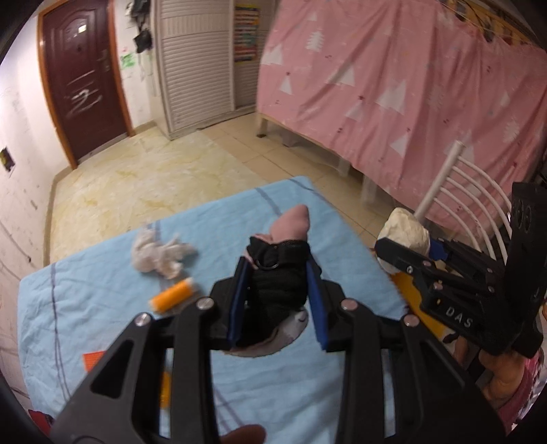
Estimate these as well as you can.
Which of the two, the surface at (238, 100) or the surface at (265, 214), is further from the camera? -> surface at (238, 100)
Give a pixel on a blue sheet, and its distance along the optical axis in cm. -> (103, 273), 19.2 cm
Tell me if the surface at (447, 273) is nearer to the camera than 6 cm. (Y/N) -> N
